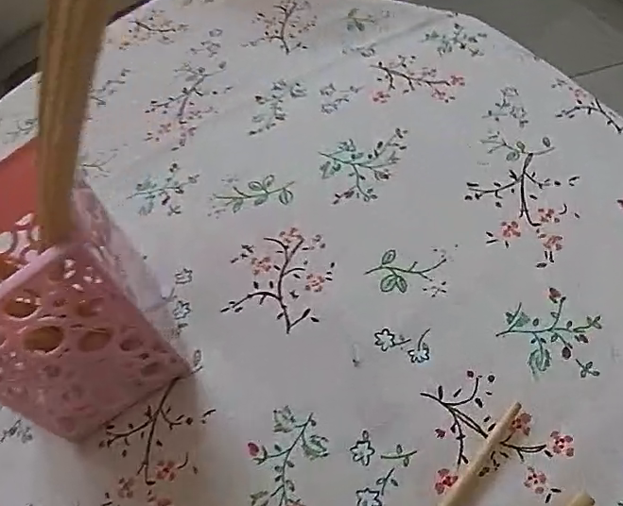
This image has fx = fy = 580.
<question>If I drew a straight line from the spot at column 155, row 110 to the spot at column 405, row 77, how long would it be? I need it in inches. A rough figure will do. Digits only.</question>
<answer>6</answer>
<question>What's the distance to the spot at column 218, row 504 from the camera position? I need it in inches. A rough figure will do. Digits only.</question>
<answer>8</answer>
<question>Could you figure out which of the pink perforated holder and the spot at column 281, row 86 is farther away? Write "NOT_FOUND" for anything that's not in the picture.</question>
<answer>spot at column 281, row 86</answer>
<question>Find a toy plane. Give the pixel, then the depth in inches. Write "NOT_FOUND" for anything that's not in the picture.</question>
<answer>NOT_FOUND</answer>
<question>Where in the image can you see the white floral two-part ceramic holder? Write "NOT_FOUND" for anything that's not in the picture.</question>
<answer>NOT_FOUND</answer>
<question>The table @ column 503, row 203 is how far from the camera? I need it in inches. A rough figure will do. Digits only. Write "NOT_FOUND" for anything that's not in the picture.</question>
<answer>10</answer>
